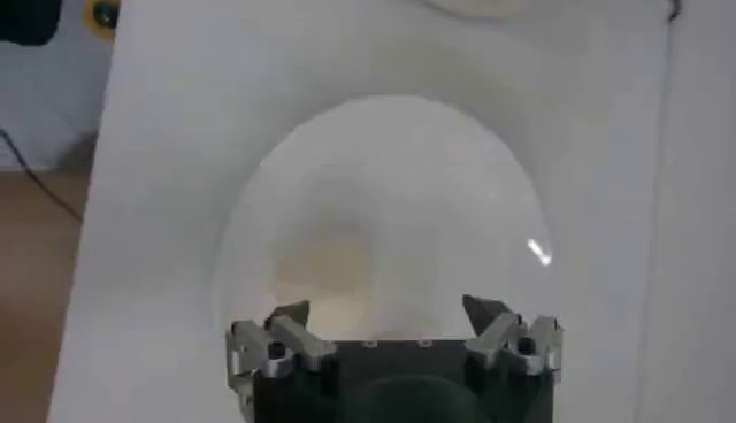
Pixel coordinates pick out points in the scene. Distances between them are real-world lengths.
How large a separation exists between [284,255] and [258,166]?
74mm

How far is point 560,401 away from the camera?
1.315 ft

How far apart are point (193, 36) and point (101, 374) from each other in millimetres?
254

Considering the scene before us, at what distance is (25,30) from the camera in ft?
2.061

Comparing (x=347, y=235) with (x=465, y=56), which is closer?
(x=347, y=235)

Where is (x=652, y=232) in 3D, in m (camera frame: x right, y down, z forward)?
(0.348, 0.020, 0.458)

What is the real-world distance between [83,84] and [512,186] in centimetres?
75.7

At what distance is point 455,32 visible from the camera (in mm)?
367

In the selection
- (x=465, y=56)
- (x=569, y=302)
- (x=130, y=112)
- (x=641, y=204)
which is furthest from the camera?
(x=641, y=204)

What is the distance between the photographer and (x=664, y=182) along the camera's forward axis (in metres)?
0.461

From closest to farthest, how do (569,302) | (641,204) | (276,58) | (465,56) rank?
(276,58) < (465,56) < (569,302) < (641,204)

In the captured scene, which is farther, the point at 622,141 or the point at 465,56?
the point at 622,141

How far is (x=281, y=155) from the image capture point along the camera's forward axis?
28.6cm

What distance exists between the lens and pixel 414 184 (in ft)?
1.116

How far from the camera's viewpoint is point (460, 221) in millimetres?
358

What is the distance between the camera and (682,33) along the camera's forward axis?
0.472 m

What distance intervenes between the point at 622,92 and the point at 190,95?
0.473 metres

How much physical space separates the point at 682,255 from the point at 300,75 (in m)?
0.465

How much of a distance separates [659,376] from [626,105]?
1.055 feet

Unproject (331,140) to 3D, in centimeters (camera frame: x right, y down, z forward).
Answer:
(-3.2, -6.1, 30.4)

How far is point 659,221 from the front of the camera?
45.8cm

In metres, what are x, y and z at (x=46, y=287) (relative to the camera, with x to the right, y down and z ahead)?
(-0.655, 0.144, 0.748)

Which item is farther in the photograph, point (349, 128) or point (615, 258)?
point (615, 258)
